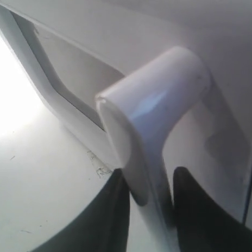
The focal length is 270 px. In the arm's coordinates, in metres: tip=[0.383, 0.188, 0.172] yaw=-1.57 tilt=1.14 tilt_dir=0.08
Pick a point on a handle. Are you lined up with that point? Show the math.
Handle: pixel (150, 109)
Where the gripper would land if lowered straight down: (147, 195)
Error right in the image ~ 0.009 m
Error up in the image ~ 0.001 m
Image right, in the arm's axes = (cos(yaw), sin(yaw)) = (cos(-1.57), sin(-1.57)) = (0.001, -1.000)
Image up, in the arm's axes = (-sin(yaw), cos(yaw)) = (1.000, 0.001)
Move = error right * image right + error up * image up = 0.009 * (0.001, -1.000) + 0.001 * (1.000, 0.001) = (0.001, -0.009) m
Goal = tip + move = (0.383, 0.188) + (0.001, -0.009) = (0.384, 0.179) m
Length of the move = sqrt(0.001**2 + (-0.009)**2) = 0.009 m
Lined up (within 0.02 m)? 0.009 < 0.02, so yes
